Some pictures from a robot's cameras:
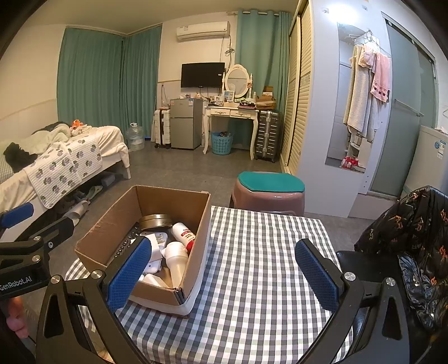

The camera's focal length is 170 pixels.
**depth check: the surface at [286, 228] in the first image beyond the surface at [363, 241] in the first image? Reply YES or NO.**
NO

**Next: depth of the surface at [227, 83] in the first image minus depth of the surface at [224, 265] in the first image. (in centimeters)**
201.3 centimeters

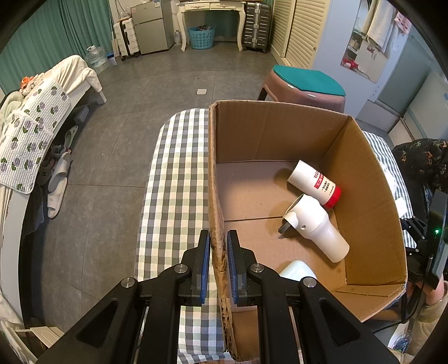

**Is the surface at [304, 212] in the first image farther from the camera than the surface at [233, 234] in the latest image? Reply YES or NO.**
YES

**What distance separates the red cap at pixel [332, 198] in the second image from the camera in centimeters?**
19.1 centimeters

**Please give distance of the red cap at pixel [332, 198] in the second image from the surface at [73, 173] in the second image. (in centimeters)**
132.5 centimeters

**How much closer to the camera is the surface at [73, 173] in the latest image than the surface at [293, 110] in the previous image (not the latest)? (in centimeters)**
84.0 centimeters

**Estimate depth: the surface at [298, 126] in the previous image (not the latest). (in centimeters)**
158.9 centimeters

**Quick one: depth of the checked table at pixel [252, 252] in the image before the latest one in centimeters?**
35.7 centimeters

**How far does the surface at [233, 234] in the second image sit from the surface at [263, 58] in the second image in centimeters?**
219.3 centimeters

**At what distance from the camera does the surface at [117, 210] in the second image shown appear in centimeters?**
76.1 centimeters

